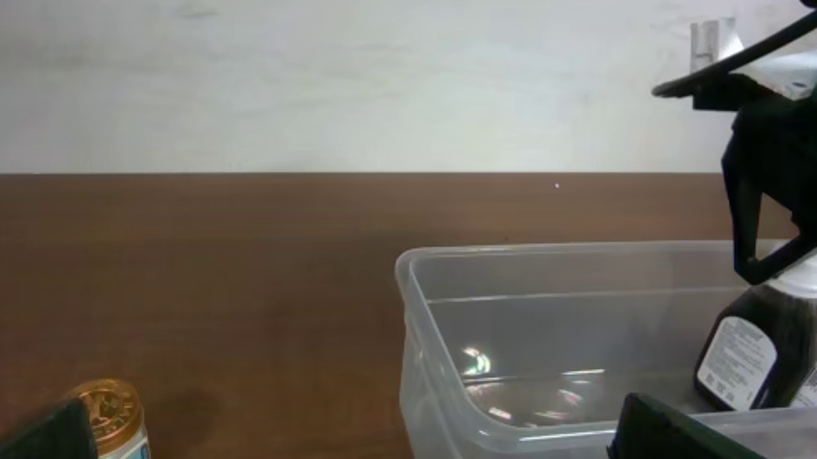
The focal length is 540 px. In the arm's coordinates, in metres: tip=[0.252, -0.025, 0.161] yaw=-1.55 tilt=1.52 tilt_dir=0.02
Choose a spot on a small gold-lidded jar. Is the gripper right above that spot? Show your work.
Small gold-lidded jar: pixel (110, 393)
Spot straight below the gripper: below the image
Error right in the image ≈ -0.107 m
Error up in the image ≈ 0.115 m
Image right, in the arm's axes = (cos(yaw), sin(yaw)) = (cos(-1.55), sin(-1.55)) = (0.021, -1.000)
Image up, in the arm's axes = (-sin(yaw), cos(yaw)) = (1.000, 0.021)
Move = error right × image right + error up × image up = -0.107 × (0.021, -1.000) + 0.115 × (1.000, 0.021) = (0.113, 0.109) m
Target = tip + move = (0.252, -0.025) + (0.113, 0.109) = (0.365, 0.084) m
Length of the move = √(0.113² + 0.109²) = 0.157 m
Lined up (within 0.02 m)? 0.157 ≥ 0.02, so no
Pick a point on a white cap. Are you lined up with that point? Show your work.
White cap: pixel (806, 282)
Spot straight below the gripper: below the image
Error right in the image ≈ 0.247 m
Error up in the image ≈ 0.171 m
Image right, in the arm's axes = (cos(yaw), sin(yaw)) = (cos(-1.55), sin(-1.55)) = (0.021, -1.000)
Image up, in the arm's axes = (-sin(yaw), cos(yaw)) = (1.000, 0.021)
Move = error right × image right + error up × image up = 0.247 × (0.021, -1.000) + 0.171 × (1.000, 0.021) = (0.176, -0.243) m
Target = tip + move = (0.252, -0.025) + (0.176, -0.243) = (0.428, -0.268) m
Length of the move = √(0.176² + (-0.243)²) = 0.300 m
Lined up (within 0.02 m)? 0.300 ≥ 0.02, so no
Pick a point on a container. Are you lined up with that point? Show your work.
Container: pixel (554, 327)
Spot straight below the gripper: below the image
Error right in the image ≈ 0.131 m
Error up in the image ≈ 0.195 m
Image right, in the arm's axes = (cos(yaw), sin(yaw)) = (cos(-1.55), sin(-1.55)) = (0.021, -1.000)
Image up, in the arm's axes = (-sin(yaw), cos(yaw)) = (1.000, 0.021)
Move = error right × image right + error up × image up = 0.131 × (0.021, -1.000) + 0.195 × (1.000, 0.021) = (0.198, -0.127) m
Target = tip + move = (0.252, -0.025) + (0.198, -0.127) = (0.450, -0.152) m
Length of the move = √(0.198² + (-0.127)²) = 0.235 m
Lined up (within 0.02 m)? 0.235 ≥ 0.02, so no
